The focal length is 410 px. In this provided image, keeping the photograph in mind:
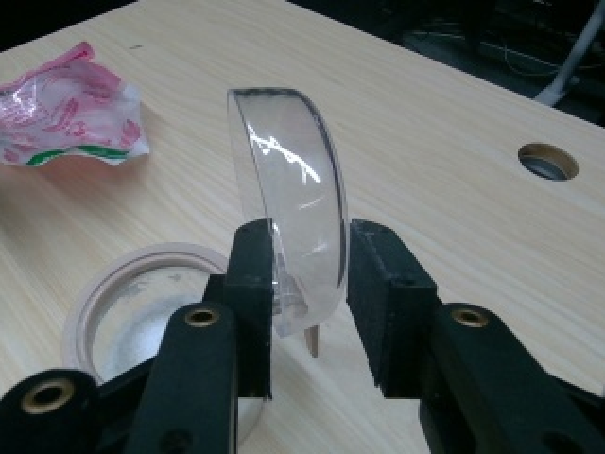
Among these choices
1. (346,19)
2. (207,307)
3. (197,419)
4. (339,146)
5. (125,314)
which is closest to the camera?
(197,419)

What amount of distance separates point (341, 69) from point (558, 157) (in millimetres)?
232

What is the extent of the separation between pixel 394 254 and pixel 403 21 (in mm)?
1875

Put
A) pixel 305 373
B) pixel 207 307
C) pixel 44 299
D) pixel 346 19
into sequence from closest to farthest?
pixel 207 307 → pixel 305 373 → pixel 44 299 → pixel 346 19

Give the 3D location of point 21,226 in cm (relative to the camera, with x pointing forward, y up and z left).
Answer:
(30.5, 0.1, 21.9)

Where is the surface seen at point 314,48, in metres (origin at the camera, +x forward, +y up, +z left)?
(0.487, 0.211, -0.014)

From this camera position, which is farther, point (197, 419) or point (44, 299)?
point (44, 299)

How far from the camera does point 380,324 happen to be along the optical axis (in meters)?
0.081

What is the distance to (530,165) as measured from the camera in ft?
1.278

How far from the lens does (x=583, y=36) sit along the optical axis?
1378mm

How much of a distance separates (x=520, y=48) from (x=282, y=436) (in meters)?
1.984

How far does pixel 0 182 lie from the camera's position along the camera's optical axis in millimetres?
332

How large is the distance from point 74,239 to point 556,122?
1.471ft

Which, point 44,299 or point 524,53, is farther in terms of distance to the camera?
point 524,53

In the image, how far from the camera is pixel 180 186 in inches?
13.25

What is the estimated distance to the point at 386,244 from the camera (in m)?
0.092

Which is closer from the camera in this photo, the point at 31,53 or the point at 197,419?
the point at 197,419

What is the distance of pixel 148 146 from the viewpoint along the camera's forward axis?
0.351 m

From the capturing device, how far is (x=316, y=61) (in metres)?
0.469

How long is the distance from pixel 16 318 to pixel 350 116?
0.325 meters

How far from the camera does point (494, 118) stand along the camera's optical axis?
1.356 feet

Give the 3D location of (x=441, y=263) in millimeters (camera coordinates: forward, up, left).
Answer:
(301, -26, -99)

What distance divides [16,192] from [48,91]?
0.092 metres
